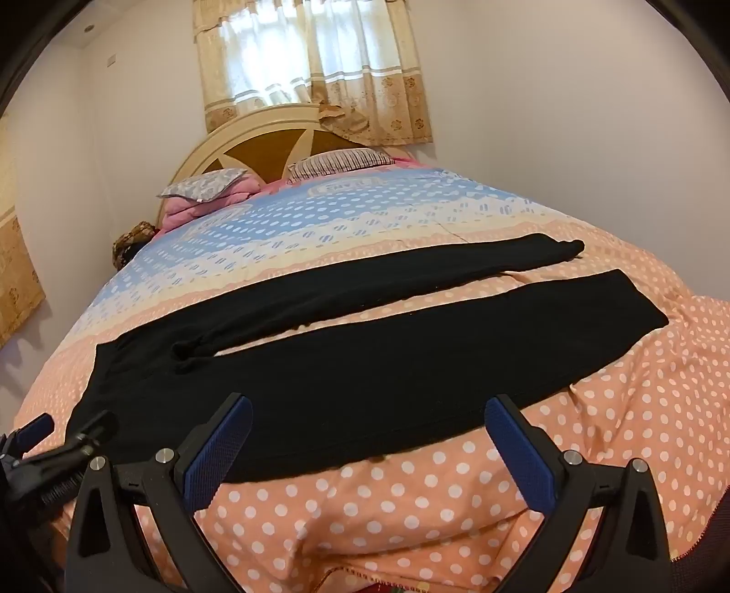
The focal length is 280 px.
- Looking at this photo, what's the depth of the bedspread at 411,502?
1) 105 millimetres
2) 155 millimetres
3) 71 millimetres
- 2
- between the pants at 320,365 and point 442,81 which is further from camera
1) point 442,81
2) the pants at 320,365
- 1
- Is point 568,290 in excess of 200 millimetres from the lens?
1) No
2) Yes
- 2
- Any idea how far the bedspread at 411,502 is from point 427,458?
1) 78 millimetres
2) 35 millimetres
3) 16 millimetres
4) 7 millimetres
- 2
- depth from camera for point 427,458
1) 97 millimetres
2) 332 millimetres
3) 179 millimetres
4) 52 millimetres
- 3
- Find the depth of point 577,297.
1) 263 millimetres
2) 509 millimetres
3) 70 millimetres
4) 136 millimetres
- 1
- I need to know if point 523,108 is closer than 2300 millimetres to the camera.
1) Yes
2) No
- 1
